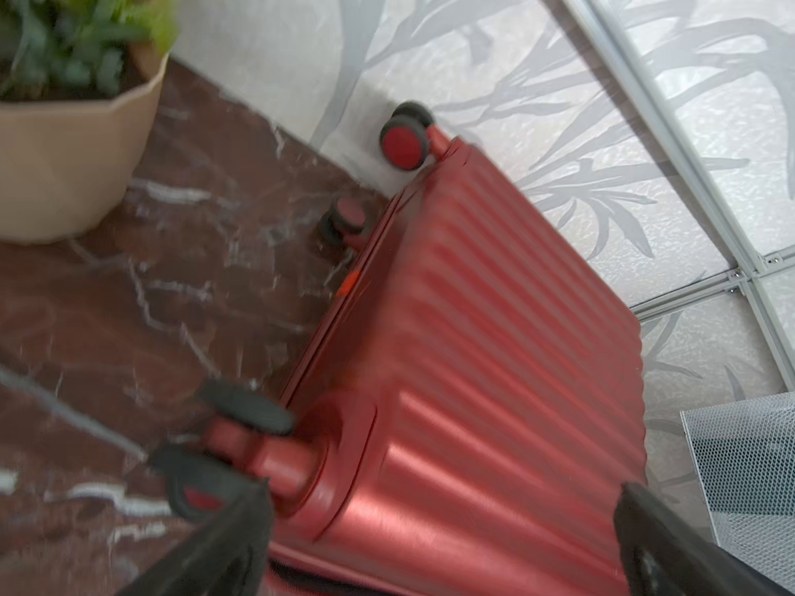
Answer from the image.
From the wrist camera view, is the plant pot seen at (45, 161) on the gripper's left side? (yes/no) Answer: Yes
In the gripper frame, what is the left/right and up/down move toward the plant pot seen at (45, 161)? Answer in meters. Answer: 0.256 meters left and 0.066 meters up
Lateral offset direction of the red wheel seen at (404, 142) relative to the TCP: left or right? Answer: Left
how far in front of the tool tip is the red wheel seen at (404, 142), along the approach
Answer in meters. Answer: Roughly 0.334 meters
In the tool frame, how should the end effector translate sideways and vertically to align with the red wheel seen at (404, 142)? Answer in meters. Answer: 0.039 meters left and 0.068 meters up
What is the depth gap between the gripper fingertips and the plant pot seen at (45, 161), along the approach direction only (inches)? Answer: Roughly 6.9 inches
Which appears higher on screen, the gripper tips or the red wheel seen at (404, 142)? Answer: The red wheel seen at (404, 142)
